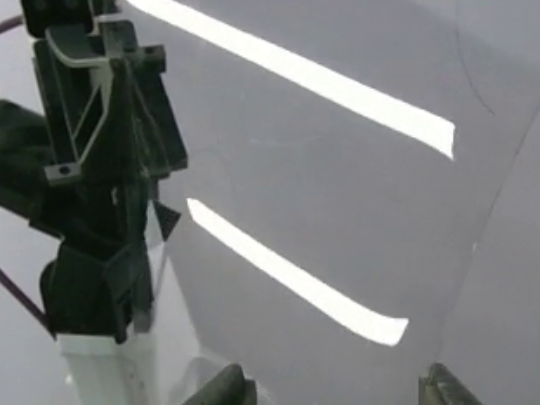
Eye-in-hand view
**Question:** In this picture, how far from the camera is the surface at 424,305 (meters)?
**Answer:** 0.822 meters

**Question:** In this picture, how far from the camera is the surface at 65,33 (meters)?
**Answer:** 0.439 meters

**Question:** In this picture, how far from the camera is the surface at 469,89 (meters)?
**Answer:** 0.810 meters

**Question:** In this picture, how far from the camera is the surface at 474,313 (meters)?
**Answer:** 0.830 meters

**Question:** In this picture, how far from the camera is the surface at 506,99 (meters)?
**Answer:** 0.806 meters

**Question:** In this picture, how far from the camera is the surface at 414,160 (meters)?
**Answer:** 0.801 meters

